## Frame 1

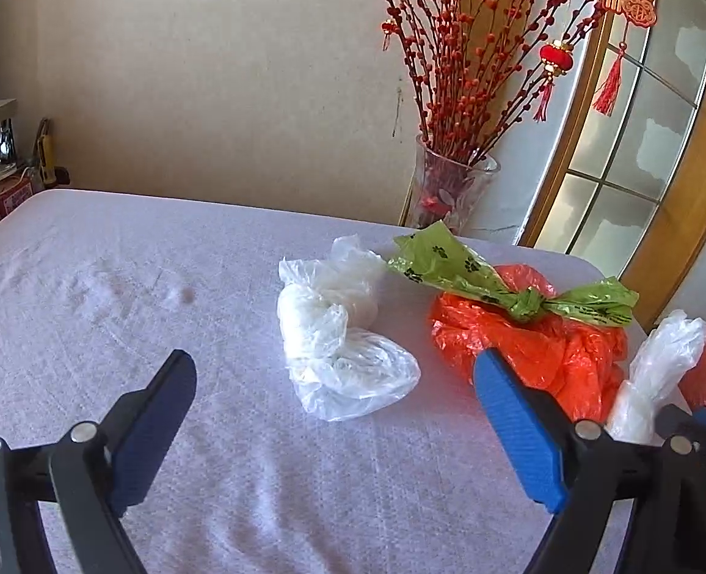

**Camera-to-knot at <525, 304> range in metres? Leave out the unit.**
0.245

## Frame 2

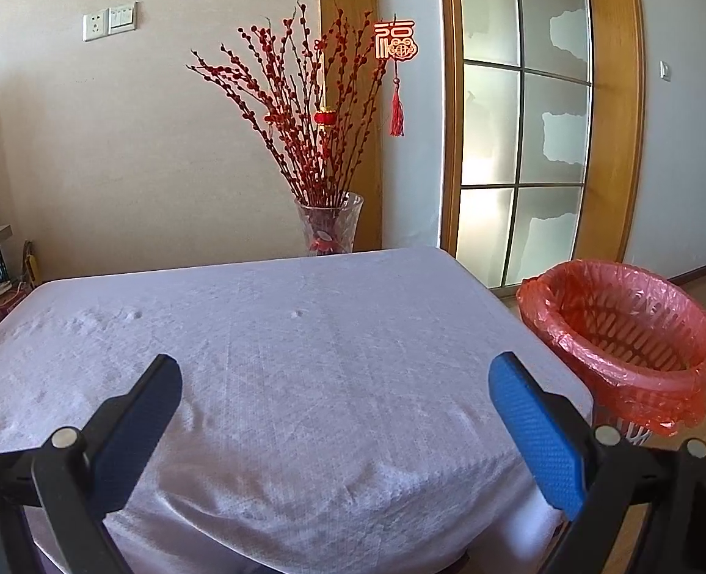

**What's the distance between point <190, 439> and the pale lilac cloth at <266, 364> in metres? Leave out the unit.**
0.114

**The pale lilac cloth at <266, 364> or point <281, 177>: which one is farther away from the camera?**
point <281, 177>

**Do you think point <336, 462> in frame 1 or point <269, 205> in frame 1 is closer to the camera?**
point <336, 462> in frame 1

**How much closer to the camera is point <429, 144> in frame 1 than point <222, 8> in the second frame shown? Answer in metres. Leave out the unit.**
0.248

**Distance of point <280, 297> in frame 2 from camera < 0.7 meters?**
yes

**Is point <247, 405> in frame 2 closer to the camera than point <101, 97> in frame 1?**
yes

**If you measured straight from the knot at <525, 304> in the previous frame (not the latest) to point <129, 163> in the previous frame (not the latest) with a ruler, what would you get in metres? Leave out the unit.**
0.961

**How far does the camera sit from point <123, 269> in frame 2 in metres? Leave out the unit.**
1.025

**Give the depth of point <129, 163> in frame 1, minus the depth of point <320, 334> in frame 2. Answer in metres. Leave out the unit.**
0.418

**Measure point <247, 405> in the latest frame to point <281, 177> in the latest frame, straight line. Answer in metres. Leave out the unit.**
0.834

